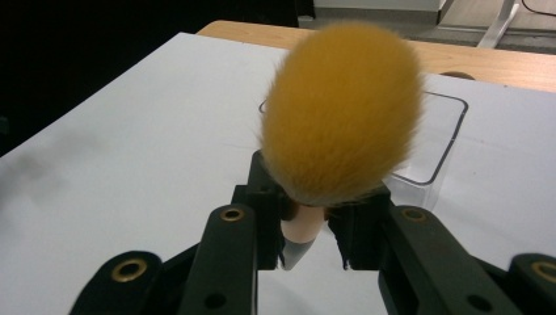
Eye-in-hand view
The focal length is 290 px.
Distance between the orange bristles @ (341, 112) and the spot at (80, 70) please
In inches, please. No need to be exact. I get 41 in.
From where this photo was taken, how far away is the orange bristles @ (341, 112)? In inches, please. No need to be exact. About 2 in.
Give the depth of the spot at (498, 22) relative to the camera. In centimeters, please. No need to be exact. 140 cm.
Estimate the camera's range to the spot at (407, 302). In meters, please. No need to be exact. Its depth is about 0.06 m.
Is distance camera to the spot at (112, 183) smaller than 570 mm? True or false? True
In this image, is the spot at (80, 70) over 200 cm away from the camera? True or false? False
